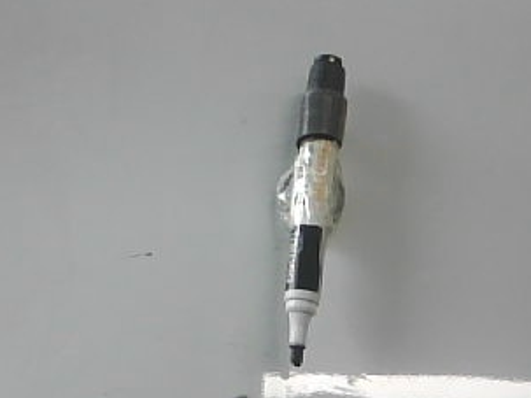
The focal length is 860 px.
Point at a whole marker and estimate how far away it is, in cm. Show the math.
Location: (311, 207)
Endpoints: (278, 210), (342, 211)
Size in the image = √((342 − 278)² + (211 − 210)²) = 64 px
True size ≈ 2.8 cm
Distance from the camera = focal length × true size / size in the image = 860 × 2.8 / 64 = 37.6 cm
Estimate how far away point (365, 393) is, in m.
0.369
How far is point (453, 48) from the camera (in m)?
0.399
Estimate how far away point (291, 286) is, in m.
0.349
